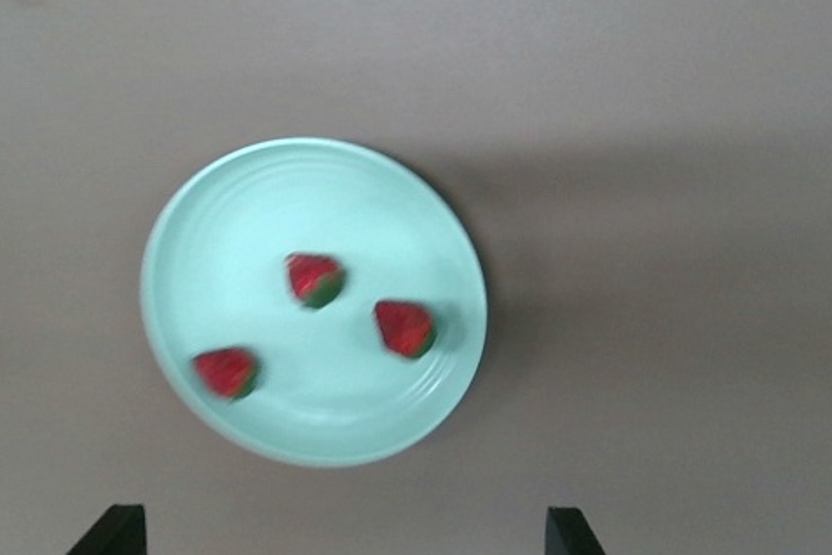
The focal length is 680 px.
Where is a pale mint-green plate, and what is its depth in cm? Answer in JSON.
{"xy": [337, 402], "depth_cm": 41.9}
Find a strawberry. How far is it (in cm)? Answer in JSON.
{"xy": [407, 327], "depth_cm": 37.4}
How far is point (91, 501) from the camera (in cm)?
47.7
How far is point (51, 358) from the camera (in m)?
0.445
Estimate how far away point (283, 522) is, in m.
0.460
